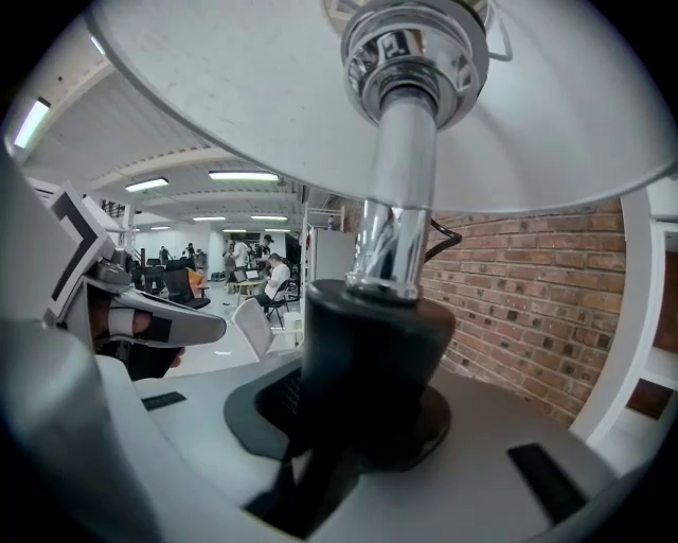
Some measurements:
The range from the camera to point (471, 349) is 594 millimetres.
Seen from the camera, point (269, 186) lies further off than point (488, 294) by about 2999 millimetres.
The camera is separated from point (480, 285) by 591 millimetres.
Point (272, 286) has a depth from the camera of 2386 millimetres.
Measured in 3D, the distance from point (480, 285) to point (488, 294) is 56 millimetres.
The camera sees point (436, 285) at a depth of 851 millimetres.
